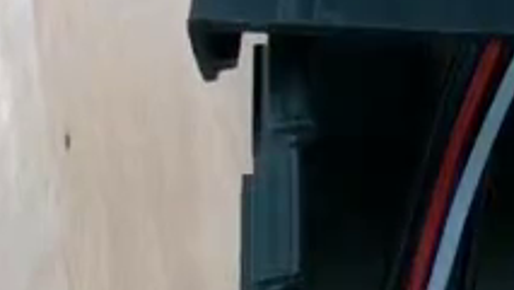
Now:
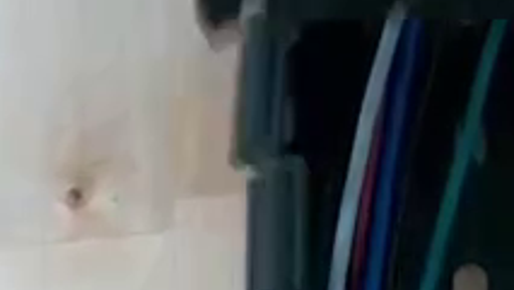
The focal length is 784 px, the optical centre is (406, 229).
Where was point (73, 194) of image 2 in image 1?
out of view
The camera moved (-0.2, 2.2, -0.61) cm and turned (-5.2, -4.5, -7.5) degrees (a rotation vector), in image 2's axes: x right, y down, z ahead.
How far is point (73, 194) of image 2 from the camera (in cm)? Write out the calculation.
In image 1: out of view, so can't triangulate
Estimated depth ≈ 11.1 cm
